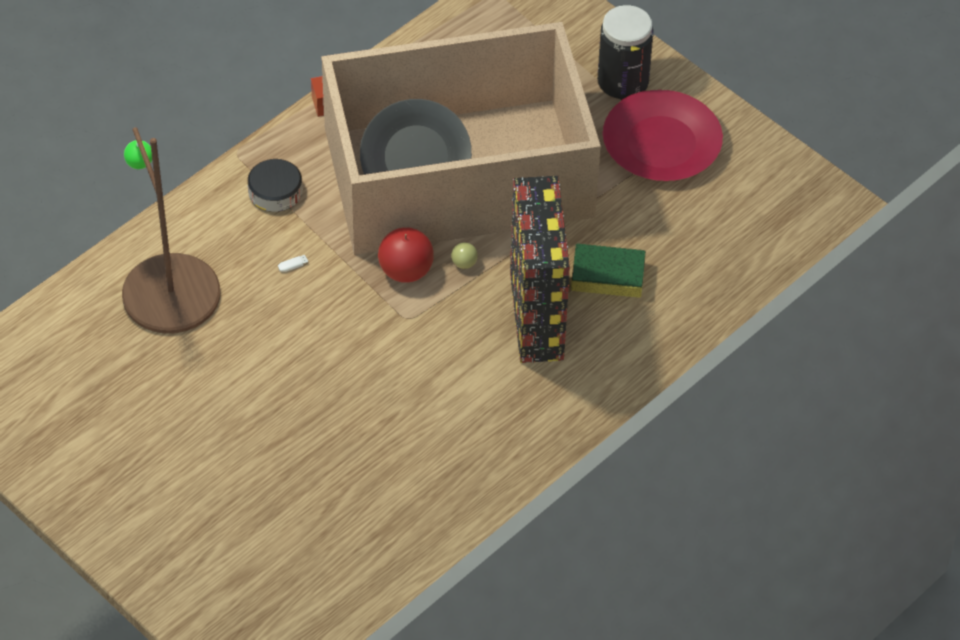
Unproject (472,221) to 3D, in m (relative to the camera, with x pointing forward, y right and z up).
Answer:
(4.361, -0.011, 0.151)

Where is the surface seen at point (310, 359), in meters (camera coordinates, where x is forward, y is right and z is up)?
(4.247, -0.253, -0.059)

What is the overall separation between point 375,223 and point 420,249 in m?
0.086

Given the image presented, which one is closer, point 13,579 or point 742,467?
point 742,467

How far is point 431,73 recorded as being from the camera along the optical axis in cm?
444.7

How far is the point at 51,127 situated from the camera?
18.248ft

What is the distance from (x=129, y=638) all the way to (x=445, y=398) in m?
0.960

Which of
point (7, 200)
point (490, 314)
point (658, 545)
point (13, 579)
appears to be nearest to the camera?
point (658, 545)

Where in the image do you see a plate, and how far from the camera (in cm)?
(662, 135), 451.6 cm

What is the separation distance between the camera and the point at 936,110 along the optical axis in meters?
5.621

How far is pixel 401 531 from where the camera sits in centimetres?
406.5

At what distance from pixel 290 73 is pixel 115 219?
1.620ft

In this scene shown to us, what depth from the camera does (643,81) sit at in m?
4.543

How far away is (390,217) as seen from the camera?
431.2 centimetres

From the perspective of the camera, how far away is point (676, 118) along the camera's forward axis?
178.63 inches

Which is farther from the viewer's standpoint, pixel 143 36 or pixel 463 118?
pixel 143 36

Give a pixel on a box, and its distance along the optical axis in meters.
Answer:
[539, 269], 4.070 meters

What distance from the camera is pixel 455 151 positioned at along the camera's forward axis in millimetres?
4377

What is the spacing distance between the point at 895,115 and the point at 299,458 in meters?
1.925
